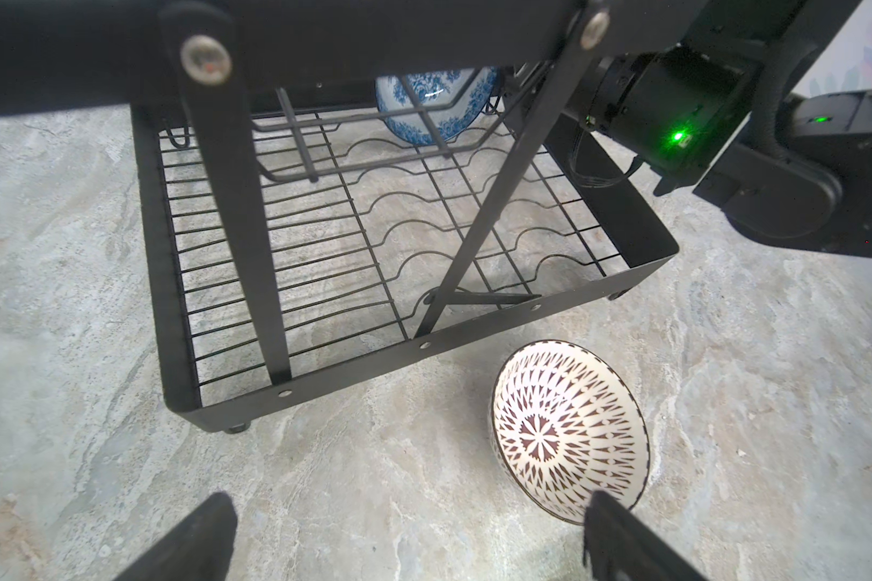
Drag the white lattice bowl at 567,424 horizontally toward the nearest side edge of the frame. Which of its sides is at the back, right or left? Answer: left
Which side border of the image, right or left, has more space between it and the white lattice bowl at 567,424? Answer: left
